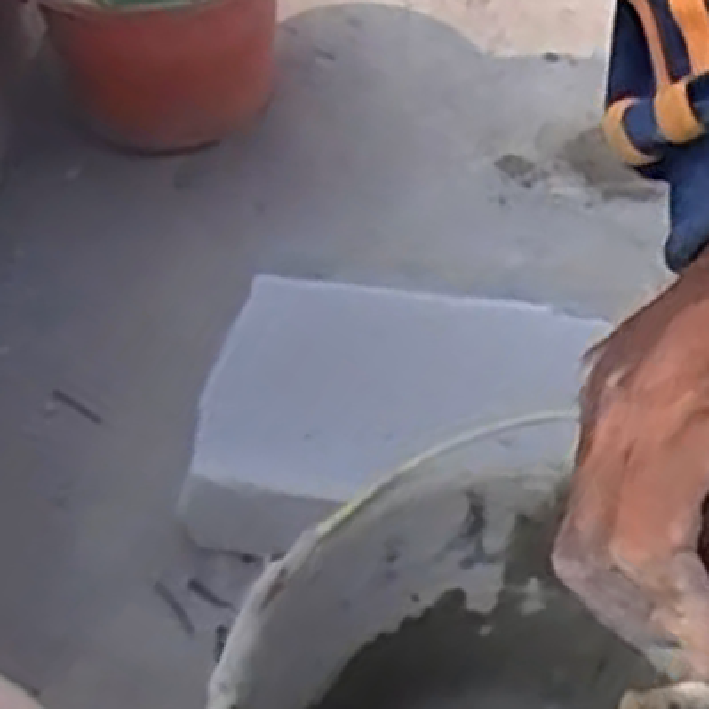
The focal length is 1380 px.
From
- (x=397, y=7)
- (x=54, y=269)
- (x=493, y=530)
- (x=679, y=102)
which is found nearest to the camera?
(x=679, y=102)

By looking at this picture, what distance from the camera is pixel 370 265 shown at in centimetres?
121.2

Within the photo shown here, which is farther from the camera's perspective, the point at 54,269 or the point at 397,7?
the point at 397,7

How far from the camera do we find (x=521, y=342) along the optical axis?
1051 mm

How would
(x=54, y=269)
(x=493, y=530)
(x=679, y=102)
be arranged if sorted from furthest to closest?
(x=54, y=269) → (x=493, y=530) → (x=679, y=102)

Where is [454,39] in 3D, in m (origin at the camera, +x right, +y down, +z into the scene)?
(0.104, -0.329, 1.422)

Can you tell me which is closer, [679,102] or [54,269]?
[679,102]

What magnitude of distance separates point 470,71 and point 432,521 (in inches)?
28.71

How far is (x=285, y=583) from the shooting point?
69.7cm

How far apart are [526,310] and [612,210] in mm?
191

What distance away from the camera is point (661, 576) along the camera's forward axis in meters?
0.389

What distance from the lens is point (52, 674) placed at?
898 millimetres

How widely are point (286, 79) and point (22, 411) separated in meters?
0.489

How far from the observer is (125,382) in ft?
3.598

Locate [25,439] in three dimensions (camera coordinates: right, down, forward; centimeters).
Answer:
(-24.6, 6.3, 105.2)

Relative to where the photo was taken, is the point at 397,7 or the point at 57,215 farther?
the point at 397,7

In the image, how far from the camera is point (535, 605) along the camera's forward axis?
2.607 ft

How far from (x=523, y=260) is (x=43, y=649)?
1.699 ft

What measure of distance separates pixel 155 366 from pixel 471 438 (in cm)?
41.4

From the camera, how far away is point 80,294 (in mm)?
1164

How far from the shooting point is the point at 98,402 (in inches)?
42.62

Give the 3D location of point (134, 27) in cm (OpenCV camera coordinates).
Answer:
(-20.0, -29.8, 124.5)

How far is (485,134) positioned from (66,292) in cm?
42.2
